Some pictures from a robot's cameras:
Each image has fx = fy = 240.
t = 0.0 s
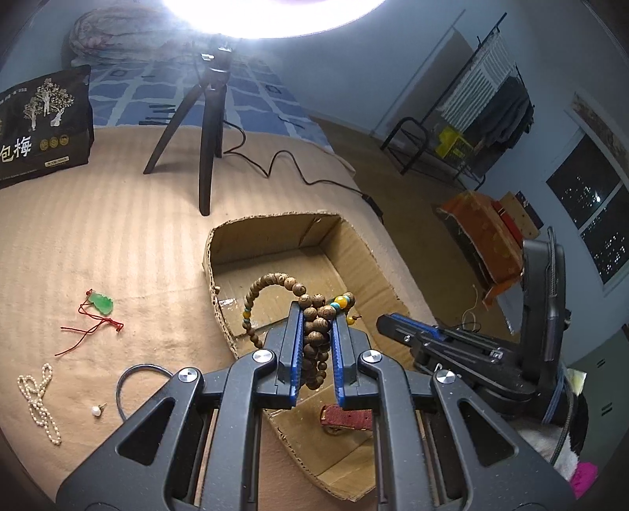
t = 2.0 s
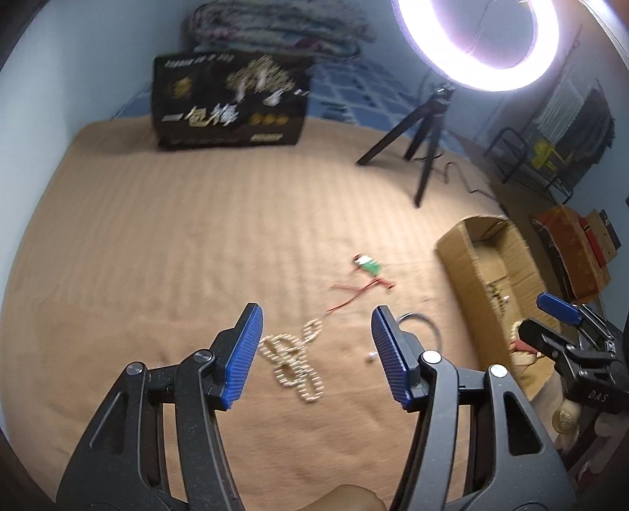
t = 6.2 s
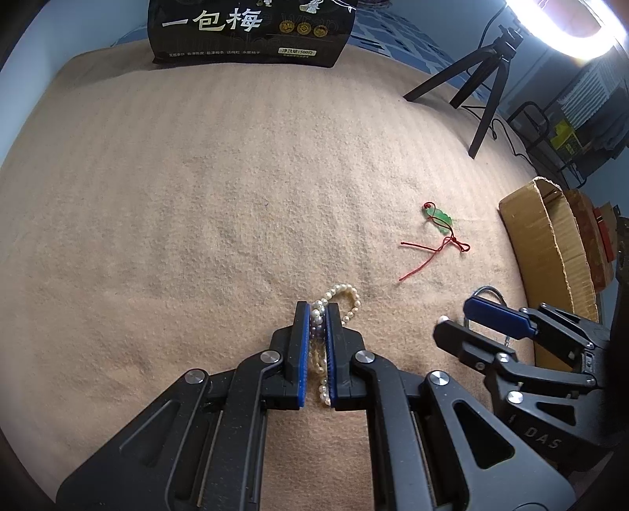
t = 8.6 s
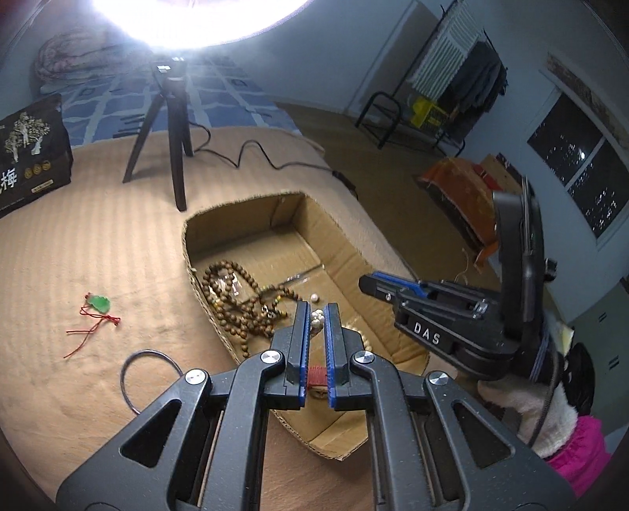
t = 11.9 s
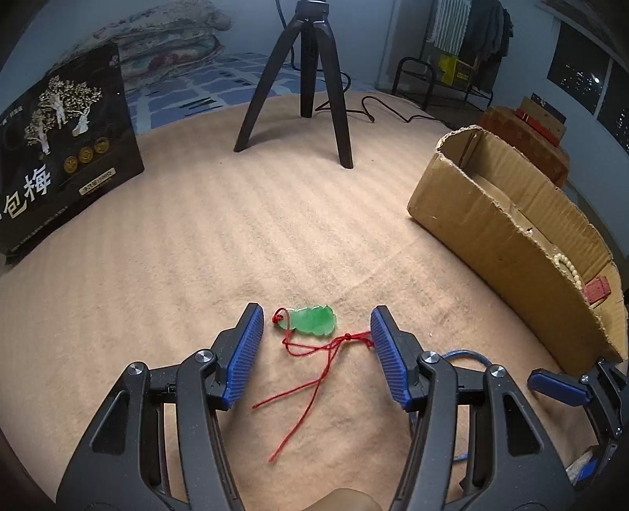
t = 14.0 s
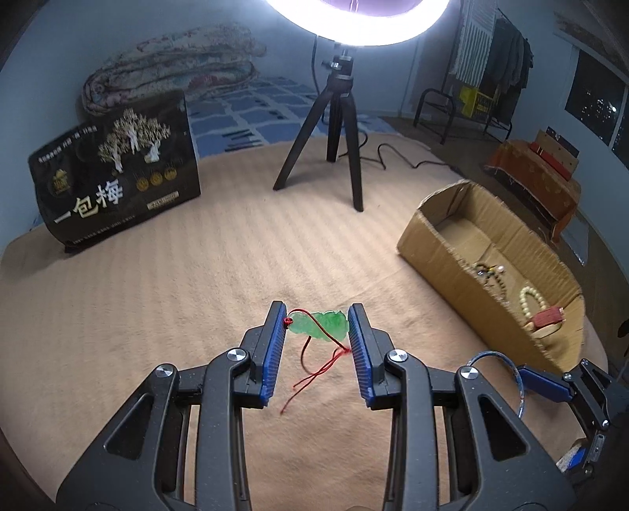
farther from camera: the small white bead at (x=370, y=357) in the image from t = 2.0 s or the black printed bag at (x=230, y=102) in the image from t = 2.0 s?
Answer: the black printed bag
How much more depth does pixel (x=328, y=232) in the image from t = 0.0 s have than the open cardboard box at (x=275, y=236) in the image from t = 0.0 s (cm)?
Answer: 4.5 cm
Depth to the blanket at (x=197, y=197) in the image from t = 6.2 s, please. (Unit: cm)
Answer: 14.0 cm
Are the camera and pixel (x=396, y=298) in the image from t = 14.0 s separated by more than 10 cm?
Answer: yes
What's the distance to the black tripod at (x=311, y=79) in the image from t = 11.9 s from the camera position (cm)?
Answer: 24.5 cm
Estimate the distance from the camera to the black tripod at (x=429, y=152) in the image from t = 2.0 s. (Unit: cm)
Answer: 32.3 cm
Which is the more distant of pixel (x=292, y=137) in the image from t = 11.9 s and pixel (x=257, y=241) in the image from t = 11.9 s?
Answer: pixel (x=292, y=137) in the image from t = 11.9 s
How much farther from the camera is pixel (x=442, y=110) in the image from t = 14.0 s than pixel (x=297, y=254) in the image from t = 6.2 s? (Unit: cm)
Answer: 125.5 cm
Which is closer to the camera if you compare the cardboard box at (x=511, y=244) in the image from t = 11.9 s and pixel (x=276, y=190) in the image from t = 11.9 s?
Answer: the cardboard box at (x=511, y=244) in the image from t = 11.9 s
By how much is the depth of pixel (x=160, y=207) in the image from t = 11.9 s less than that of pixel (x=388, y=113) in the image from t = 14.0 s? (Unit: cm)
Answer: 161.6 cm
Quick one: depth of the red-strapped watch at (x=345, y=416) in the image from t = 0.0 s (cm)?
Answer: 15.3 cm
